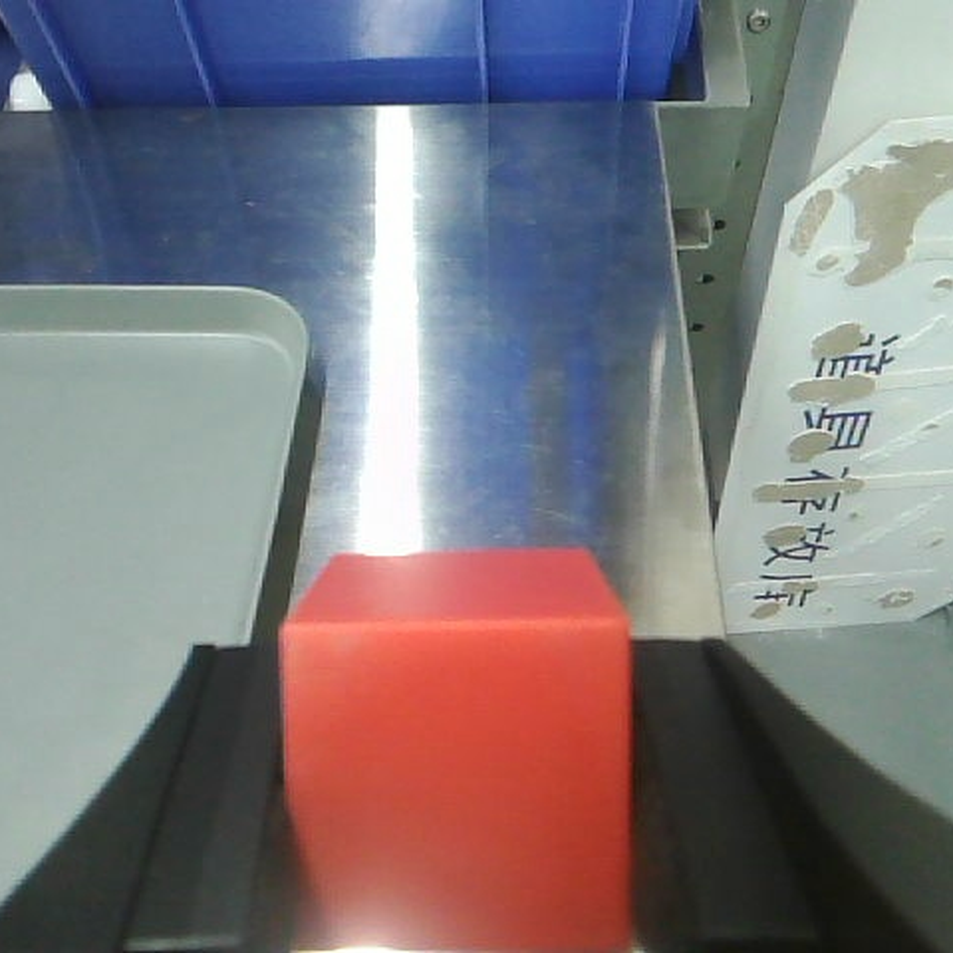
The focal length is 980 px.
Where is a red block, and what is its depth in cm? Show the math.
Position in the image: (459, 680)
Edges: (286, 751), (628, 751)
Size in the image = 628 - 286 = 342 px
Actual size ~ 3.2 cm
Distance from the camera = focal length * actual size / size in the image = 980 * 3.2 / 342 = 9.2 cm
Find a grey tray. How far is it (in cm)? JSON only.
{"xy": [52, 461], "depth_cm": 34.0}
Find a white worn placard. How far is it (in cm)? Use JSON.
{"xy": [918, 372], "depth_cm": 84.5}
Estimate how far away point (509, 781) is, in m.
0.09
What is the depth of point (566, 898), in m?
0.09
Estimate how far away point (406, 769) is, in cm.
9.1
